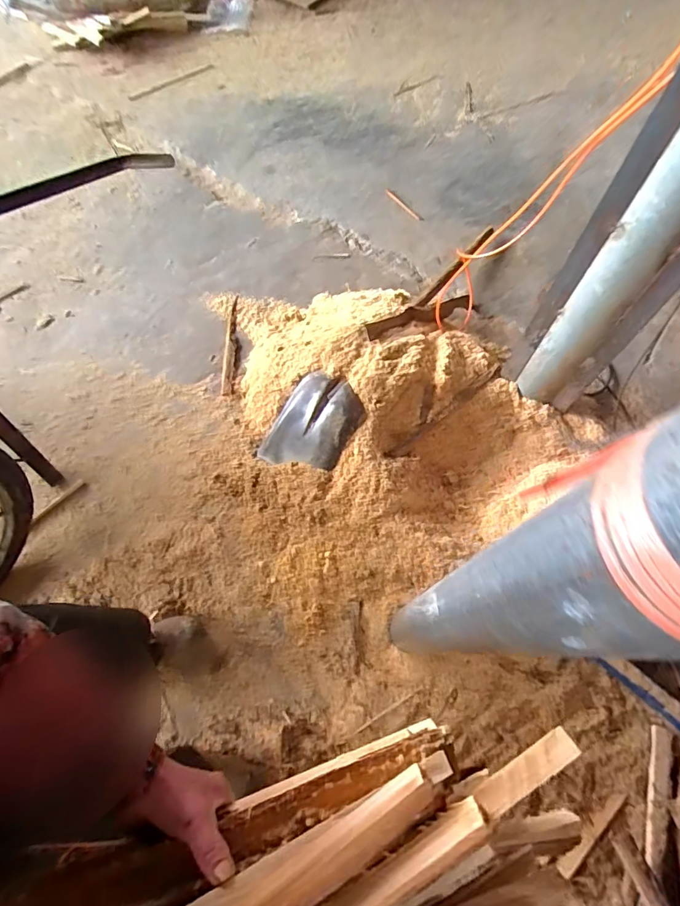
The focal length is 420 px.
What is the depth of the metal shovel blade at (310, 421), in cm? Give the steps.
Opposite edges: (327, 374), (272, 464)
True size ~ 31.4 cm
Apparent size = sqrt((327 - 272)**2 + (464 - 374)**2) = 105 px
Distance = focal length * true size / apparent size = 420 * 31.4 / 105 = 125.6 cm
